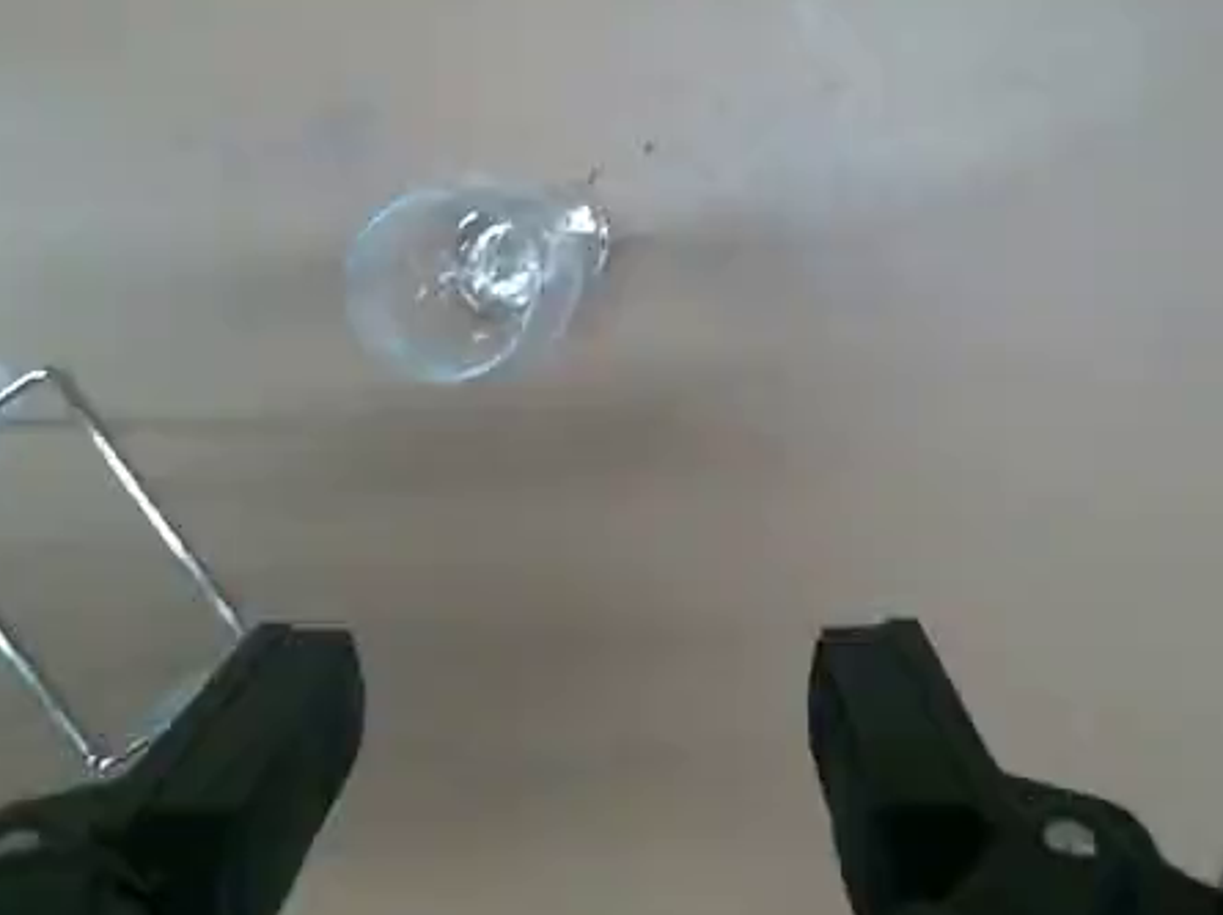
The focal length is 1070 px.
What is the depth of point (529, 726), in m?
0.57
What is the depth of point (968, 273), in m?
0.53
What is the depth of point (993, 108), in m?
0.52
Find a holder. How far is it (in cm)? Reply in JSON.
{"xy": [48, 556], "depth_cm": 57.2}
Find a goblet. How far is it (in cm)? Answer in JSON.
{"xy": [465, 278], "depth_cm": 54.3}
